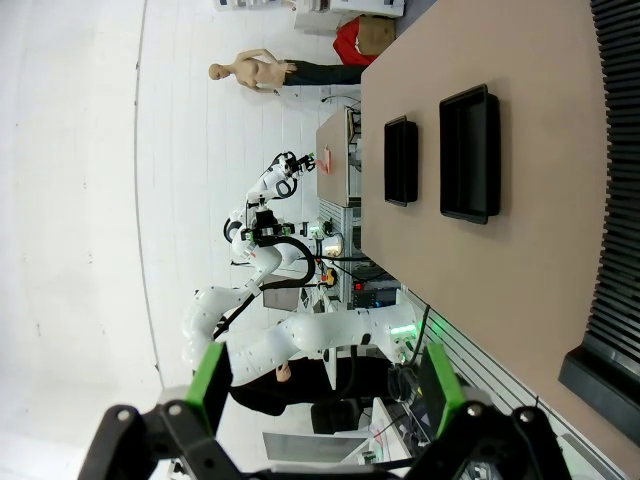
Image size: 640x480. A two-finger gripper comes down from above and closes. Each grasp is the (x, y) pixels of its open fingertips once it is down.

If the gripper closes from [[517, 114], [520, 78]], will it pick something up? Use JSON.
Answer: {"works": false, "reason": "misses"}

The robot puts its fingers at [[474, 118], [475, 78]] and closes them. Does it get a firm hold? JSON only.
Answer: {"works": true}

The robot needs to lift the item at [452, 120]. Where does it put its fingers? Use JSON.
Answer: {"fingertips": [[470, 81], [473, 117]]}

